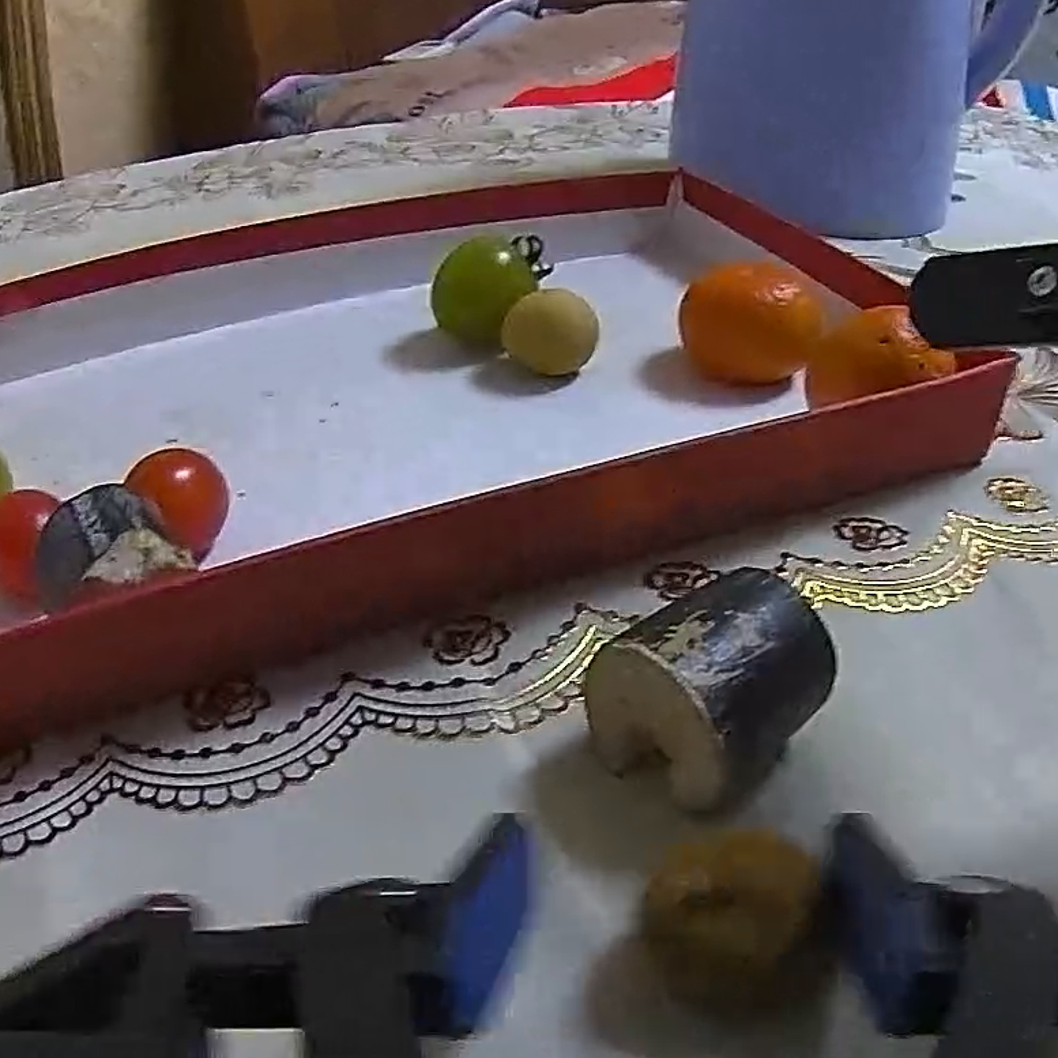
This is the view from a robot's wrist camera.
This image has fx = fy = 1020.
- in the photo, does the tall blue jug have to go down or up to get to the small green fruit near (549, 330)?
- Down
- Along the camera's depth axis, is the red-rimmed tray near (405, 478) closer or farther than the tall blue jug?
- Closer
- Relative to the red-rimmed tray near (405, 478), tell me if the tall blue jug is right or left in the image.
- Right
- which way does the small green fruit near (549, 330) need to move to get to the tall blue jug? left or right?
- Right
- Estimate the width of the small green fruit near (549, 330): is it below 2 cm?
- No
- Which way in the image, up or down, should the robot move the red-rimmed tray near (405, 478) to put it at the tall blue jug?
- Up
